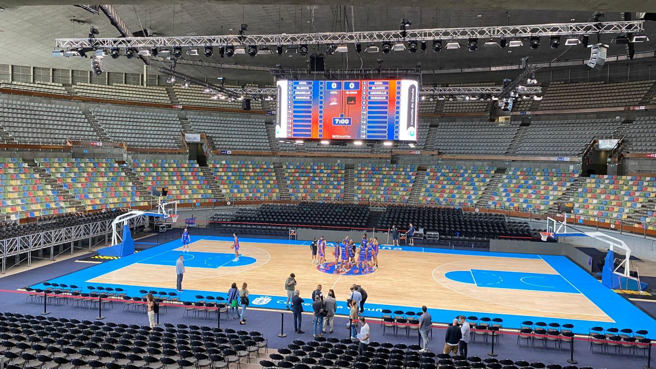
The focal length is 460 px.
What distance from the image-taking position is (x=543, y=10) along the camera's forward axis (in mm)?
24453

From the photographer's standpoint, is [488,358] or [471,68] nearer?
[488,358]

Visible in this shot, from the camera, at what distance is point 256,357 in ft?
40.8

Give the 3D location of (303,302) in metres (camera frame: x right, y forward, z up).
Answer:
(-0.80, 14.96, -3.80)

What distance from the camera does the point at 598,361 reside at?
12.8 metres

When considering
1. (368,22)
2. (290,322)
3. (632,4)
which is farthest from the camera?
(368,22)

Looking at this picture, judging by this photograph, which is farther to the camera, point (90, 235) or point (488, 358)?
point (90, 235)

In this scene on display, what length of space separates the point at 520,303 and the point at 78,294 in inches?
654

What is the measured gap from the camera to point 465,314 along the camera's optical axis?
16.5 meters

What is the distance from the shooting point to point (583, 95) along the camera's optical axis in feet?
130

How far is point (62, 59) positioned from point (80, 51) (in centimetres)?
1867

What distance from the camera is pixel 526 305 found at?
703 inches

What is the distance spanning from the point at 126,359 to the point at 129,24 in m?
22.3

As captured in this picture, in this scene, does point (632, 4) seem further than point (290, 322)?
No

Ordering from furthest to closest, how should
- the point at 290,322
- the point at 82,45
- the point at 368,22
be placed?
the point at 368,22, the point at 82,45, the point at 290,322

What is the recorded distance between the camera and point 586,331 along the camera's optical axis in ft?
49.1

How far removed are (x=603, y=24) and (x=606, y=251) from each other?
50.7 feet

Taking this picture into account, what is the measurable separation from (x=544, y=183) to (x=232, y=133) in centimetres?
2817

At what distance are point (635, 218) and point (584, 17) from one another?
1284cm

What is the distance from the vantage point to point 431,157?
141ft

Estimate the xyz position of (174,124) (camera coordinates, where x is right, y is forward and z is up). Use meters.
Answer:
(-14.36, 43.34, 5.59)

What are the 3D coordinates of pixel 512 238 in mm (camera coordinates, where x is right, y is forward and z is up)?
(11887, 29828, -3476)

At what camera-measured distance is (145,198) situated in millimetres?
36031
